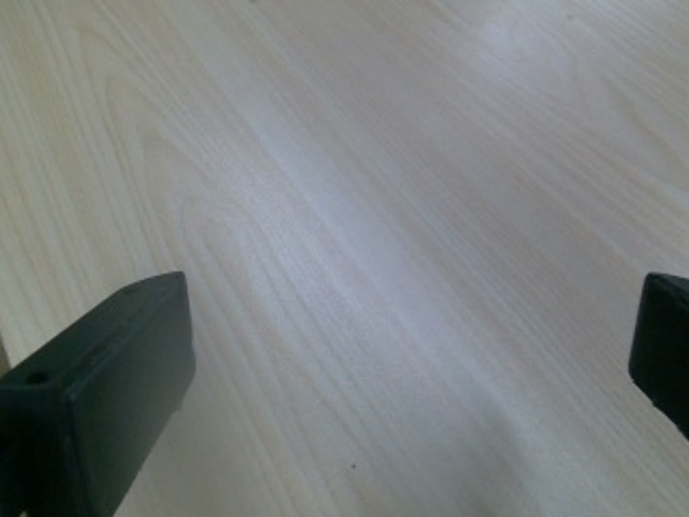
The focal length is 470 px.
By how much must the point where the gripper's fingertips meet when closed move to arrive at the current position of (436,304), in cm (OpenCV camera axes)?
(1.6, 0.9, 4.6)

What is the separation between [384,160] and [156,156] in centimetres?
9.1

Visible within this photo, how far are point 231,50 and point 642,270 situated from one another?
198 mm

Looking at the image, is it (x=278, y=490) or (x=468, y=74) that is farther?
(x=468, y=74)

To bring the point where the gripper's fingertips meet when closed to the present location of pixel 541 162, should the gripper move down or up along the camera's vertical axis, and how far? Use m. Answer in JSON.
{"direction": "up", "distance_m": 0.046}

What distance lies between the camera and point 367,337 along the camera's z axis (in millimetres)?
153

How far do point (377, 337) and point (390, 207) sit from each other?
0.051m

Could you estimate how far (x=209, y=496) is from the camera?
0.434 feet

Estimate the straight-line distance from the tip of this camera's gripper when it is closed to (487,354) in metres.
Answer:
0.055

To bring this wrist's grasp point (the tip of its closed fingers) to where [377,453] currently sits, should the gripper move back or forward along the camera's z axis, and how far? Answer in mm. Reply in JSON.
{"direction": "forward", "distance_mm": 24}

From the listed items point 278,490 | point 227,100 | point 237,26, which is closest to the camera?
point 278,490

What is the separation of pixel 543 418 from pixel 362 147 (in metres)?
0.120

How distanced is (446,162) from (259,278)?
0.287ft

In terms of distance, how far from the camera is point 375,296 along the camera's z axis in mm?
160

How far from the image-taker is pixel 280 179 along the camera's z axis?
0.184 meters

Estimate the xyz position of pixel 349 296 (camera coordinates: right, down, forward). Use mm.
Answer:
(2, 13, 160)

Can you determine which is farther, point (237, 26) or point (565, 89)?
point (237, 26)

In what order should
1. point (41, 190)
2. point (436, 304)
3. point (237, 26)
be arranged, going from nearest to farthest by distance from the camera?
1. point (436, 304)
2. point (41, 190)
3. point (237, 26)

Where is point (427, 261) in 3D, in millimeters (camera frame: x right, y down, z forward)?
(30, 1, 166)

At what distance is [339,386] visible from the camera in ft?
0.478

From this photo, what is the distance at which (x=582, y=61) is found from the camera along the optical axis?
0.706ft

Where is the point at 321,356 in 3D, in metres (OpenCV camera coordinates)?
(-0.007, 0.031, 0.150)

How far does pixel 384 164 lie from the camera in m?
0.187

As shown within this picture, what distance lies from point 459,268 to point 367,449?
2.69 inches

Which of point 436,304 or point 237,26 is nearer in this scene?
point 436,304

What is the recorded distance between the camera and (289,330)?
6.09 inches

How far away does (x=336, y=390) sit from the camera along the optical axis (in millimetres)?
145
